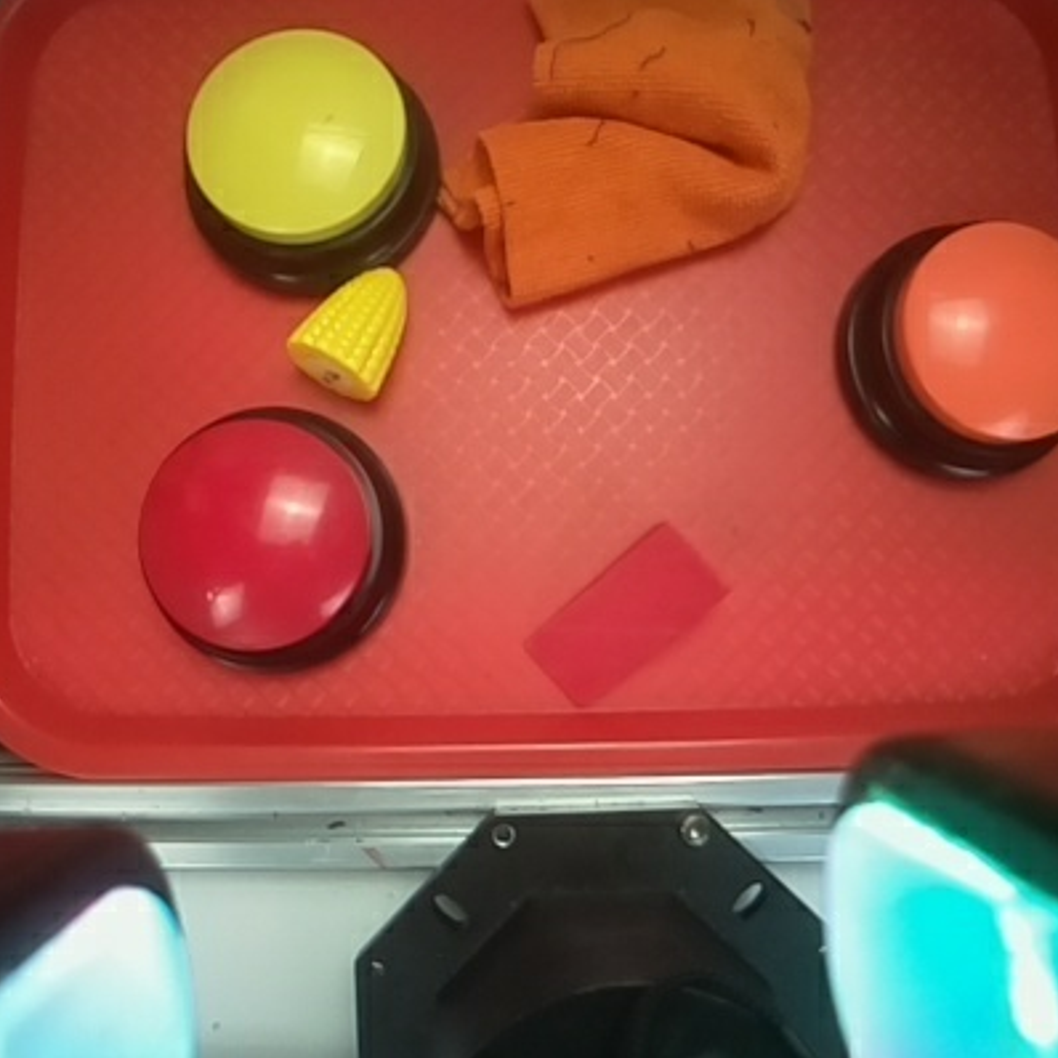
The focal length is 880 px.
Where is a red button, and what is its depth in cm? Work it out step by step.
Location: (259, 522)
Edges: (170, 619), (339, 450)
Size in pixels = sqrt((339 - 170)^2 + (619 - 450)^2) = 239 px
True size ≈ 7.4 cm
Depth = focal length * true size / size in pixels = 880 * 7.4 / 239 = 27.2 cm
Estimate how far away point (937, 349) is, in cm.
27.0
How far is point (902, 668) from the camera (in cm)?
29.5
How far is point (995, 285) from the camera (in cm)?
26.9
